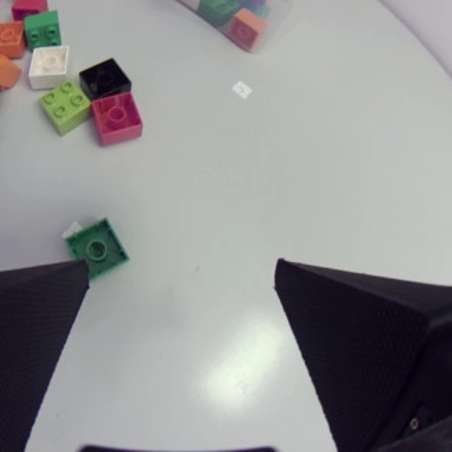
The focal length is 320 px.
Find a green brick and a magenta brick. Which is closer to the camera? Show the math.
Green brick: at (94, 246), depth ≈ 19.6 cm
Magenta brick: at (117, 119), depth ≈ 23.5 cm
Compare the depths: 19.6 < 23.5
Answer: green brick
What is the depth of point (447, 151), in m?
0.35
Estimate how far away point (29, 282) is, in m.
0.07
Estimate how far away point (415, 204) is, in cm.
29.5
